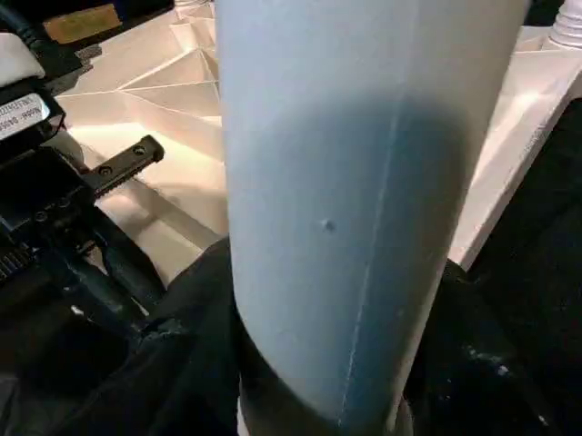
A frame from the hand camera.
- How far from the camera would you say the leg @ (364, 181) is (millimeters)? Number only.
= 47
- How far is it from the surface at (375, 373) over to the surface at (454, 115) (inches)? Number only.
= 1.8
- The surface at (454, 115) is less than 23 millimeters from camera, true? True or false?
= false
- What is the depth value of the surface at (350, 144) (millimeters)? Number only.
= 45
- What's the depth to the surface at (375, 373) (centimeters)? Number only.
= 6.5
